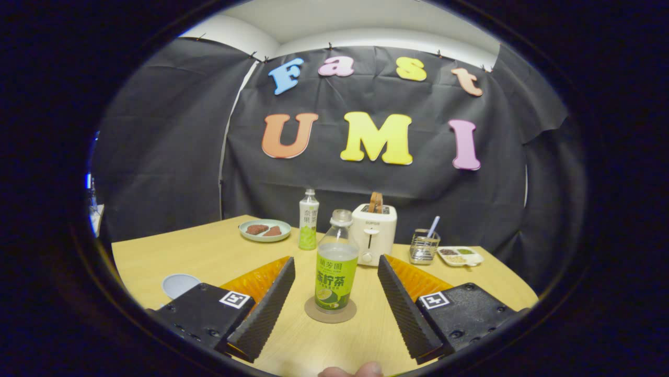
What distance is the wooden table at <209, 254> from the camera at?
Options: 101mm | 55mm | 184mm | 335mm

335mm

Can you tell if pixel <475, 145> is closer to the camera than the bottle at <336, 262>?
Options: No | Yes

No

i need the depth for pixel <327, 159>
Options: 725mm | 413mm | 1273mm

725mm

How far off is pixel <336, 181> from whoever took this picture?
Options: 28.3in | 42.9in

28.3in

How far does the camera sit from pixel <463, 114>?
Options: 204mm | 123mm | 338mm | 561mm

561mm

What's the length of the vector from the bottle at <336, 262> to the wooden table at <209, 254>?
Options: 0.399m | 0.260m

0.399m

